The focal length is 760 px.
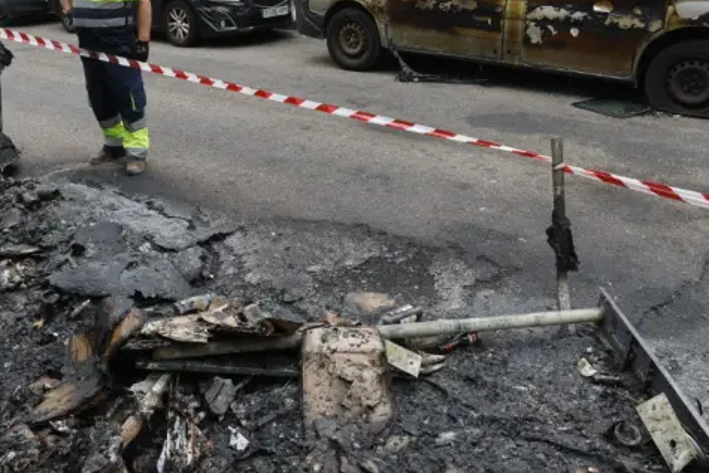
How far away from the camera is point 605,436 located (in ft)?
8.96

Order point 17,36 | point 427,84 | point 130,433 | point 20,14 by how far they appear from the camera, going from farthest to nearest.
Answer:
point 20,14 > point 427,84 > point 17,36 > point 130,433

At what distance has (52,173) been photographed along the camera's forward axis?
5.50 metres

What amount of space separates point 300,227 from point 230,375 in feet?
5.70

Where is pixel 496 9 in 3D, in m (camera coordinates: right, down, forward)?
(1.31, -2.14, 7.19)

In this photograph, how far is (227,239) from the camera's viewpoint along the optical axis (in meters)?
4.32

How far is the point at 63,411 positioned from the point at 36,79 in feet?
22.7

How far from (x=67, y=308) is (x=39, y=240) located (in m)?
0.81

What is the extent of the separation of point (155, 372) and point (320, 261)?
140 cm

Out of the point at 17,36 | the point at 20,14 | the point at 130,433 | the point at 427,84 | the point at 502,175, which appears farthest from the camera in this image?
the point at 20,14

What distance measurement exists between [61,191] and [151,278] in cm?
160

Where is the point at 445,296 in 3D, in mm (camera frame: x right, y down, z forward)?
(414, 272, 3761)

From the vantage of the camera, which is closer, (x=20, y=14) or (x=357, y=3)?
(x=357, y=3)

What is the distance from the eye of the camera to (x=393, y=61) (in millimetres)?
8749

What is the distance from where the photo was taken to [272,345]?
2887 mm

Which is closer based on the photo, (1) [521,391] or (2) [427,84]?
(1) [521,391]

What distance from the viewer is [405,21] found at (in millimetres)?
7856

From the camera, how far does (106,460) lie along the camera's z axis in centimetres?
244

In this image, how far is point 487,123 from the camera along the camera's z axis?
21.6ft

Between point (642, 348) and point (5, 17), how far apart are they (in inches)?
486

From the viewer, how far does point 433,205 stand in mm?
4824

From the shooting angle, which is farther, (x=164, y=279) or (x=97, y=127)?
(x=97, y=127)

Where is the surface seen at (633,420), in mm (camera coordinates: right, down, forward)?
(906, 595, 2756)
